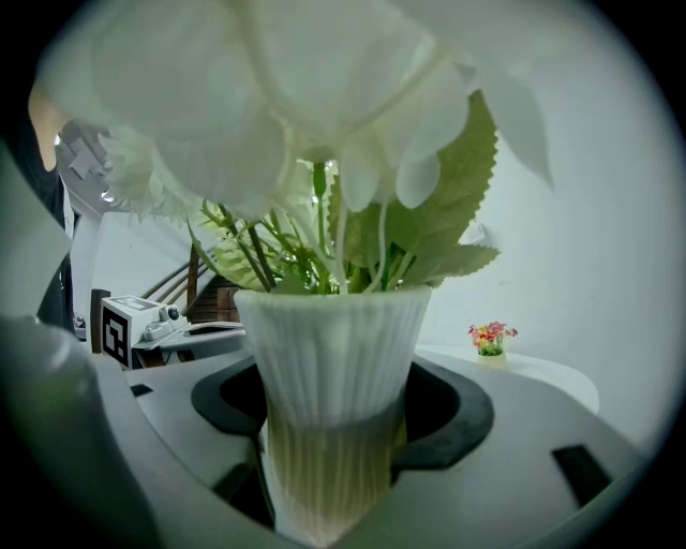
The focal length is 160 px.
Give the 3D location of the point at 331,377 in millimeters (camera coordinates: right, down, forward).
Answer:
(-5, 45, 63)

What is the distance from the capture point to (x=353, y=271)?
7.8 cm

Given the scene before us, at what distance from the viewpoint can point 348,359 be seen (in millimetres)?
63

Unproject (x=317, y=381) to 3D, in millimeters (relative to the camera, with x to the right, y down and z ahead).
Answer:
(-12, 48, 63)

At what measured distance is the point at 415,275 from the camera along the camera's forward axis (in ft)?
0.253

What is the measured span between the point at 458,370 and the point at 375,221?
86 millimetres

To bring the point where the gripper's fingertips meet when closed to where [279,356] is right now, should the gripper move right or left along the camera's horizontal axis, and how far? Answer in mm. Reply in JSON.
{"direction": "left", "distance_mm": 22}

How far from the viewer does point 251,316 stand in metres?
0.064

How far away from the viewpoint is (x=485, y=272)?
0.680 metres

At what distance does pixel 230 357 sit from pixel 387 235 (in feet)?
0.341

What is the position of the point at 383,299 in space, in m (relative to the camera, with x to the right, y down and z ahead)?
(0.015, 0.011, 0.062)

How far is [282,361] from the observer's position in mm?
64

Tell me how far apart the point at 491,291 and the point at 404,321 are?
922 millimetres

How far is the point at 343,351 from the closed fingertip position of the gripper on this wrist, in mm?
50

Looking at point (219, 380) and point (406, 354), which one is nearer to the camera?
point (219, 380)

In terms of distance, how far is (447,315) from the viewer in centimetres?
87.1

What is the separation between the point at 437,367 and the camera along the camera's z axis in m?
0.072

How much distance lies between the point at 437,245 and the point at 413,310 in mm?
35

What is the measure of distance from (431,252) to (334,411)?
9.2 centimetres

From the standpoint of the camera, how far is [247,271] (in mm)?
82

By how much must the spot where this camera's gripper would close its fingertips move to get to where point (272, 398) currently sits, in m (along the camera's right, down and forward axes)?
(-0.031, 0.014, -0.037)
